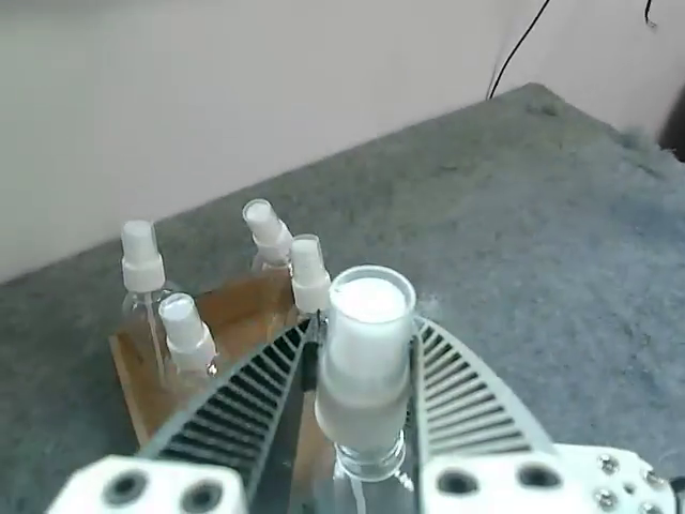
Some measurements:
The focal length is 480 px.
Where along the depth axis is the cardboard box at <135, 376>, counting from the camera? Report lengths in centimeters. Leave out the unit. 33.8
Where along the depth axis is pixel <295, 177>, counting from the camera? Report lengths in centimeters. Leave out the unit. 53.8
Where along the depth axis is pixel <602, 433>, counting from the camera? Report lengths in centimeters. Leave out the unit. 34.0
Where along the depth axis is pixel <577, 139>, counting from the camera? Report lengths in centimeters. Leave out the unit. 60.5
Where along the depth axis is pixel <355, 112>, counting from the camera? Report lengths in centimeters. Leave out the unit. 55.6
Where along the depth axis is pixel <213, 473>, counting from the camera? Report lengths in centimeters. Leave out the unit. 7.5
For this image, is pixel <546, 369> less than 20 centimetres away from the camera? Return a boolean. False
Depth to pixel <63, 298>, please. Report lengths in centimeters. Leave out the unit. 41.4
